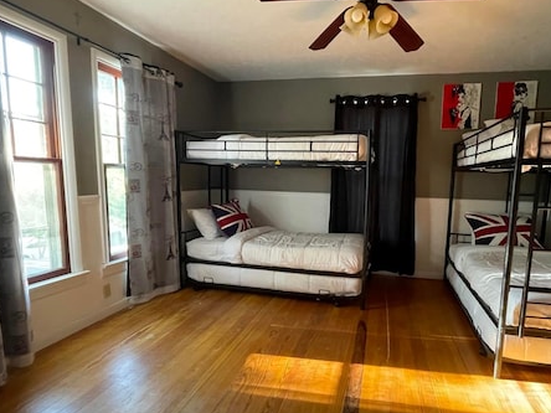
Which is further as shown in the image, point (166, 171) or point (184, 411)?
point (166, 171)

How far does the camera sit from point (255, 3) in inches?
98.0

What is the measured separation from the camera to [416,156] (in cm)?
385

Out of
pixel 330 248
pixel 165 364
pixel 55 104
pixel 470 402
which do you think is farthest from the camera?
pixel 330 248

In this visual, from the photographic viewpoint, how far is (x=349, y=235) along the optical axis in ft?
12.3

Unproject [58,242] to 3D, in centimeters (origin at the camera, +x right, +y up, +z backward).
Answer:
(-154, -27, -268)

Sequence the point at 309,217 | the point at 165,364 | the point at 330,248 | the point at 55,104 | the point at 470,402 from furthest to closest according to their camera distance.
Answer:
the point at 309,217 → the point at 330,248 → the point at 55,104 → the point at 165,364 → the point at 470,402

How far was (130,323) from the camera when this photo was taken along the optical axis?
2843 mm

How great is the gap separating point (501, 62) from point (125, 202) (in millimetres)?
3871

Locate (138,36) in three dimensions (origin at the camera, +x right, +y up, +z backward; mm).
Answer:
(-1162, 1476, -3225)

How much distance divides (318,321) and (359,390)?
36.8 inches

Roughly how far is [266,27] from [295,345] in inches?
98.7

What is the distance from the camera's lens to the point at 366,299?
320 centimetres

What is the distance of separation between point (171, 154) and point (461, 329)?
119 inches

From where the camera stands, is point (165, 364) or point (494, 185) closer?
point (165, 364)

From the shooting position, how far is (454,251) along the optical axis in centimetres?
330

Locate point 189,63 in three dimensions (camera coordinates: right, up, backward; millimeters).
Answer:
(-904, 1551, -3948)

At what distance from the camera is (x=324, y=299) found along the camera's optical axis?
3163 mm

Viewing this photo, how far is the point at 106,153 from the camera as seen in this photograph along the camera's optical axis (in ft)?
10.1

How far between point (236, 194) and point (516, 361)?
139 inches

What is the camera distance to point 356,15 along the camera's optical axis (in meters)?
1.86

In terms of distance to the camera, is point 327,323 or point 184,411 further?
point 327,323

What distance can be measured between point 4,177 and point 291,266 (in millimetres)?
2094
